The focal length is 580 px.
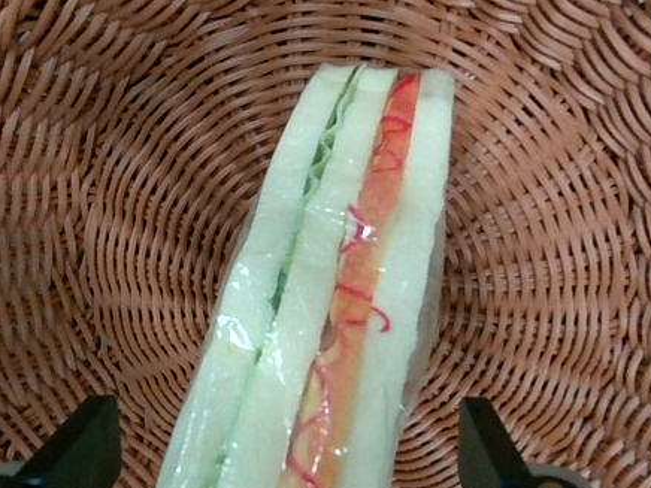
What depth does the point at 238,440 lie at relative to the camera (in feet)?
0.42

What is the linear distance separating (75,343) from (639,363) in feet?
0.72

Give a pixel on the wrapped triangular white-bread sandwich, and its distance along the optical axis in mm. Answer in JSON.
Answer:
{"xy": [320, 346], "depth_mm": 138}

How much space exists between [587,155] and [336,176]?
0.10 meters

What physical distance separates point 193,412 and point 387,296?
5.3cm

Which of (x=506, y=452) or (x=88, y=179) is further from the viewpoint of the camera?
(x=88, y=179)

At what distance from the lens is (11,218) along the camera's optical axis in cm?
21.9

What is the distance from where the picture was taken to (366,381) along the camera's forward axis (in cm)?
13.6

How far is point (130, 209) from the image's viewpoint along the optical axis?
23.1cm

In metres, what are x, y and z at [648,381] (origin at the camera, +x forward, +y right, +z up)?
(0.204, 0.115, -0.049)

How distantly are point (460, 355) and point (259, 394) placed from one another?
0.376 ft

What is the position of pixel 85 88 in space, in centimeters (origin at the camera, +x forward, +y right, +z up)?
(21.0, -8.8, 5.7)

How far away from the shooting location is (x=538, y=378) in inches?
8.68

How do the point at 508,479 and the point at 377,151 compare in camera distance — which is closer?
the point at 508,479

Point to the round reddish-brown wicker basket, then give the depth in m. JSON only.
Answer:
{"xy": [602, 197], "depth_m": 0.200}

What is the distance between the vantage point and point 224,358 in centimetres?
13.7

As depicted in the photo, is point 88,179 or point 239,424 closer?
point 239,424

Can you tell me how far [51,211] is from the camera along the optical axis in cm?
23.0

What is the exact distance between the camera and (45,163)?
0.22m
